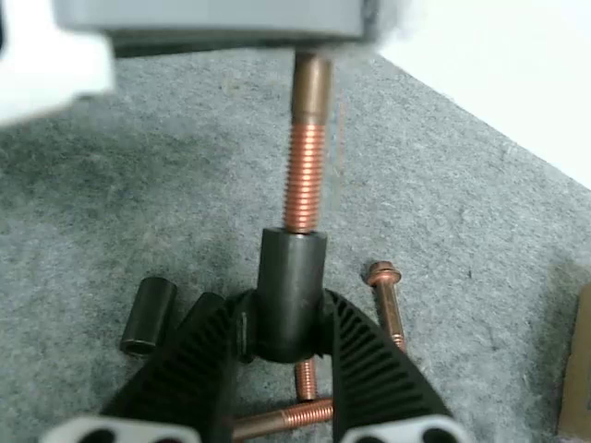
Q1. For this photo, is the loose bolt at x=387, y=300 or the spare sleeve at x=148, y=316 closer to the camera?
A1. the spare sleeve

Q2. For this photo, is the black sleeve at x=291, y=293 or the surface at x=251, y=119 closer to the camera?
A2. the black sleeve at x=291, y=293

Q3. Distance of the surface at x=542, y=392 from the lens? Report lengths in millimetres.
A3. about 233 mm

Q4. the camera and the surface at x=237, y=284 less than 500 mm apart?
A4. yes

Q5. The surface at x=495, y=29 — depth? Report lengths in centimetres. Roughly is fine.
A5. about 40 cm

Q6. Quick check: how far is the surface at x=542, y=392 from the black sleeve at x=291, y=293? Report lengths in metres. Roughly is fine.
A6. about 0.19 m

